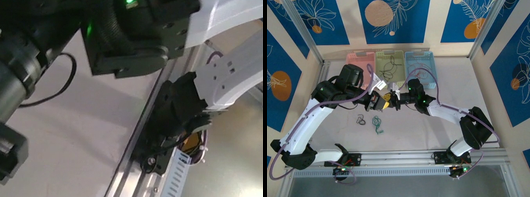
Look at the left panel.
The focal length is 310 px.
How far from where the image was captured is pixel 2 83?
18.1 cm

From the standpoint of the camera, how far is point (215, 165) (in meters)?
0.626

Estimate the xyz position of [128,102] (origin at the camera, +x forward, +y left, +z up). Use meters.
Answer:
(0.577, 0.005, -0.009)

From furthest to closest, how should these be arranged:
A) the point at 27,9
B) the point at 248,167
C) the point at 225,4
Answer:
the point at 248,167 → the point at 225,4 → the point at 27,9

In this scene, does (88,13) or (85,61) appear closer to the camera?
(88,13)

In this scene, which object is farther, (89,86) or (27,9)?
(89,86)

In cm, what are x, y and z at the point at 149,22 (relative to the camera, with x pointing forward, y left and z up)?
(21.3, -1.2, 5.1)

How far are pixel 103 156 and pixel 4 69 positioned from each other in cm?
33.7

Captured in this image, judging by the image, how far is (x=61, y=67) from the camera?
0.533 meters

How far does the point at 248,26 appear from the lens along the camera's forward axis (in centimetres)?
74.3

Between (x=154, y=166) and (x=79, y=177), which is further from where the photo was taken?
(x=154, y=166)

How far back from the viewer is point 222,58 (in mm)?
439

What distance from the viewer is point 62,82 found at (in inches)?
20.53

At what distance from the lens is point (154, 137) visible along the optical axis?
55.0 centimetres

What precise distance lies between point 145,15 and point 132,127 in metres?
0.360

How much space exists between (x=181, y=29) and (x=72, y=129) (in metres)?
0.316

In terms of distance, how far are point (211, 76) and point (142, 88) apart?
18.7cm

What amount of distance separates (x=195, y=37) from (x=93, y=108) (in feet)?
1.051

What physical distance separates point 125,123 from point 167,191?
5.65 inches

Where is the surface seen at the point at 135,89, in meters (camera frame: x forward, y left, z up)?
(0.601, -0.008, 0.016)

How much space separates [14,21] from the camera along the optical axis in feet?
0.627

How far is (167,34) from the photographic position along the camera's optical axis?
0.223 meters

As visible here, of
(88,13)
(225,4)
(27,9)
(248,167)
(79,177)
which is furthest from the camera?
(248,167)
